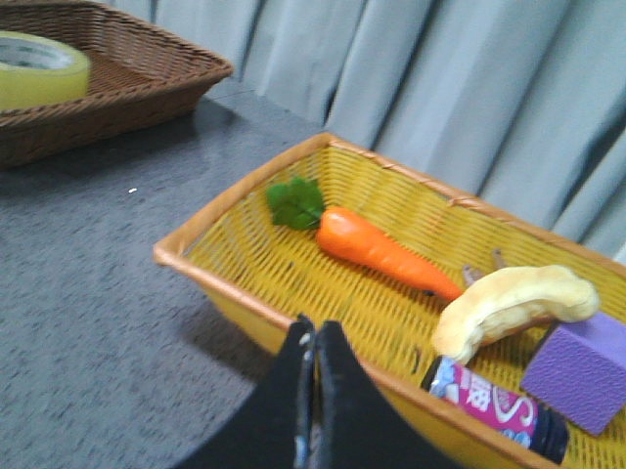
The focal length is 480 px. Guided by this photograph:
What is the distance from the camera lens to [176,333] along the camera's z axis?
1.030ft

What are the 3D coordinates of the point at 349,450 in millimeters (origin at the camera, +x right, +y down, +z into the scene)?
(4, 30, 65)

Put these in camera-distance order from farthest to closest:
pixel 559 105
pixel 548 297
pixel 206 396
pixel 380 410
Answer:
pixel 559 105, pixel 548 297, pixel 206 396, pixel 380 410

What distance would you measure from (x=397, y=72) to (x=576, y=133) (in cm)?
23.2

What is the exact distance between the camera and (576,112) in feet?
1.870

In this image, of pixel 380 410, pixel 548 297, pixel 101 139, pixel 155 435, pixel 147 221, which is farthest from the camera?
pixel 101 139

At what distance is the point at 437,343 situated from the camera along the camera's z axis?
35.5cm

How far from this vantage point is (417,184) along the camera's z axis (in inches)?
19.03

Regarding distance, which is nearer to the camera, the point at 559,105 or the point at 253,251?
the point at 253,251

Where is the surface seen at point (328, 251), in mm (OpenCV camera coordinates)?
(10, 24, 419)

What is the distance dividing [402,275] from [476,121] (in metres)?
0.303

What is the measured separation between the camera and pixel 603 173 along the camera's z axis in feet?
1.887

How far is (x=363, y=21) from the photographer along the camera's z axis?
2.023 feet

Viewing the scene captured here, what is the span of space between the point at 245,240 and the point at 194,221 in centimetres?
5.9

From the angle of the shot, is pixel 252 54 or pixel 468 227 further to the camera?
pixel 252 54

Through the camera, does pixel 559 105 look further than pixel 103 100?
Yes

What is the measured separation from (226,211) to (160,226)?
89 millimetres

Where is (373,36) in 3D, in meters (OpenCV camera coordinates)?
(0.073, -0.242, 0.620)

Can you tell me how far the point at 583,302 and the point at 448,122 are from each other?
35.4 centimetres

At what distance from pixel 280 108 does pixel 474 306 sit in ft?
1.496

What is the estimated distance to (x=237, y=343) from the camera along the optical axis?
1.061 ft

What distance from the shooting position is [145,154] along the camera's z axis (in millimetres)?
488

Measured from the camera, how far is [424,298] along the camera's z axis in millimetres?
422
